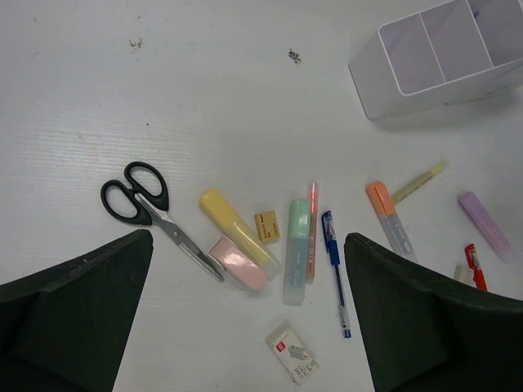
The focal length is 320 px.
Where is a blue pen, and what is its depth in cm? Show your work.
Location: (335, 269)
Opposite edges: (324, 212), (349, 337)
Size in pixels = √((349 − 324)² + (337 − 212)²) = 127 px
Real size ≈ 14.7 cm
Depth = focal length × real size / size in pixels = 320 × 14.7 / 127 = 37.0 cm
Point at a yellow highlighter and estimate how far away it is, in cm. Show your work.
Location: (235, 231)
Opposite edges: (203, 193), (276, 273)
Size in pixels = √((276 − 203)² + (273 − 193)²) = 108 px
Real size ≈ 12.1 cm
Depth = focal length × real size / size in pixels = 320 × 12.1 / 108 = 35.9 cm
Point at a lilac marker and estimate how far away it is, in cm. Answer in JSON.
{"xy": [484, 224], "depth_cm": 44.4}
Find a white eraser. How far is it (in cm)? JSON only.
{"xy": [292, 354], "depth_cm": 33.4}
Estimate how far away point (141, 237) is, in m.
0.139
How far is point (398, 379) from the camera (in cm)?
9.3
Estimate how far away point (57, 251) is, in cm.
30.4
